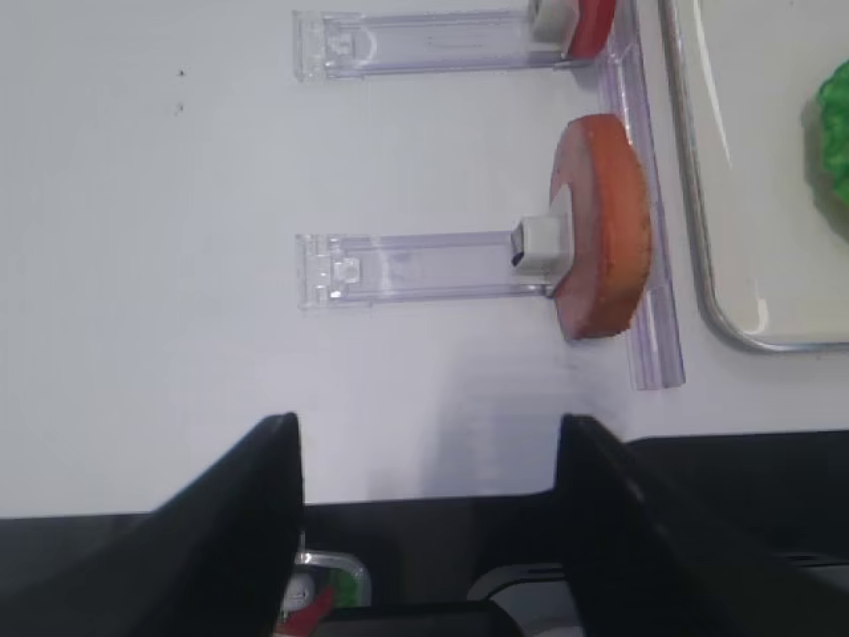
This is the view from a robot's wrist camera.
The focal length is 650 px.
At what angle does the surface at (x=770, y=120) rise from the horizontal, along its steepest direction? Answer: 2 deg
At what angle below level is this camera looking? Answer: 79 deg
